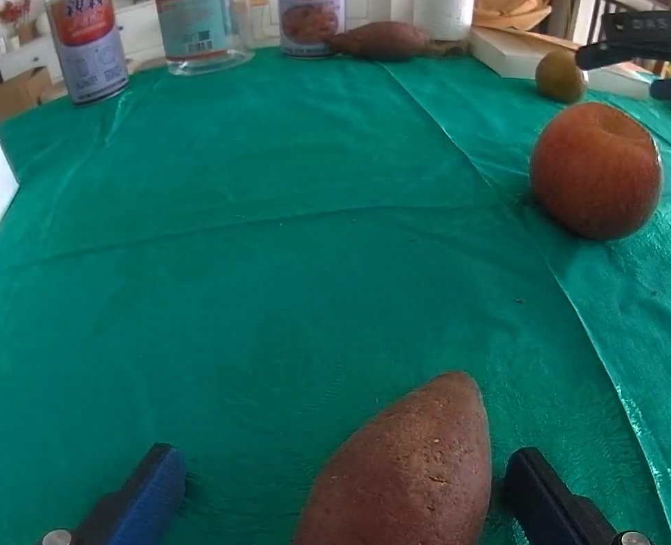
Prompt: I'm wondering how far the sweet potato at (391,524) is from the apple at (595,169).
Response: 161 mm

Prompt: What depth would a depth sensor at the camera report for the green cloth at (243,223)?
Response: 185 mm

Prompt: What's the distance from my viewpoint to the surface at (666,465)?
Response: 100 mm

